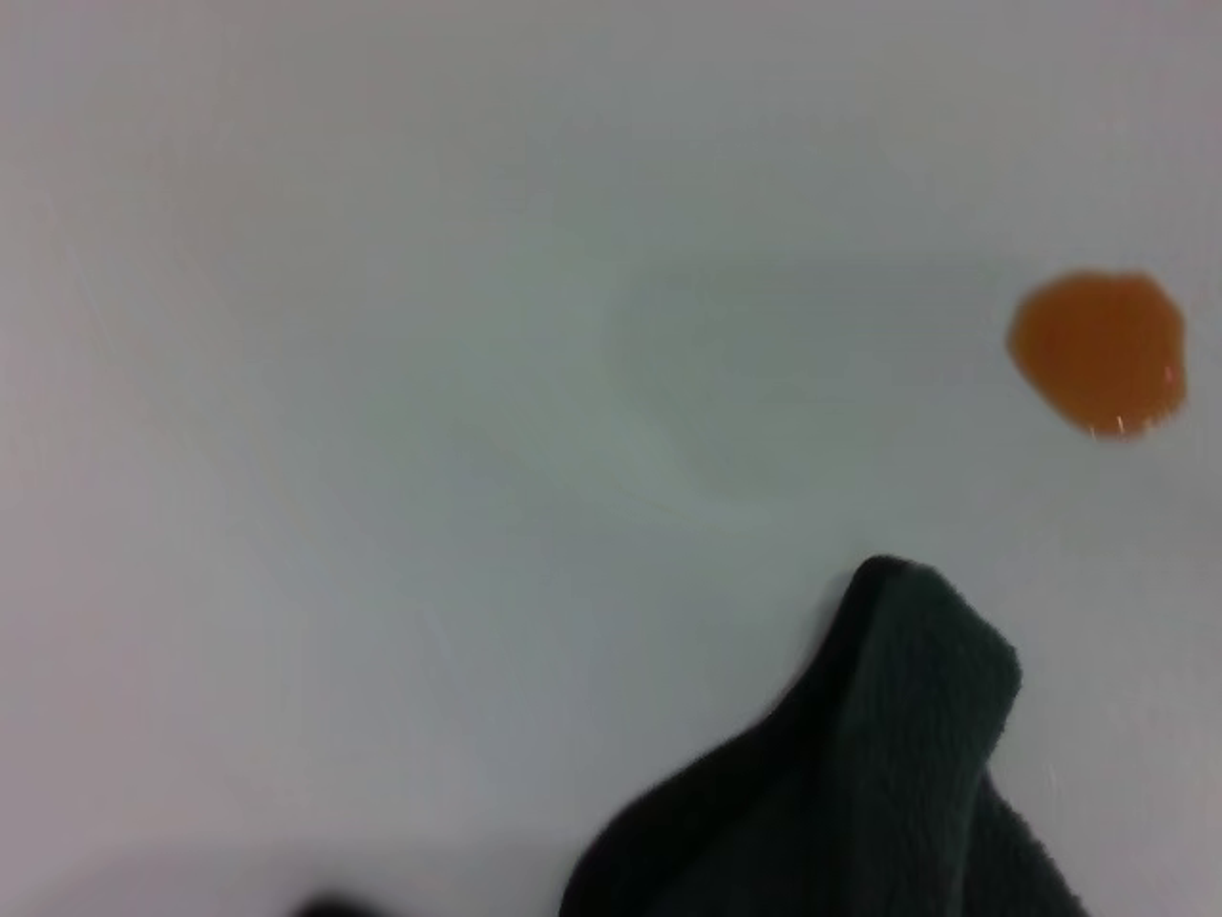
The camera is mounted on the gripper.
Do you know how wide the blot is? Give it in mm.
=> 40 mm
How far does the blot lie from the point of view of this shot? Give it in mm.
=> 266 mm
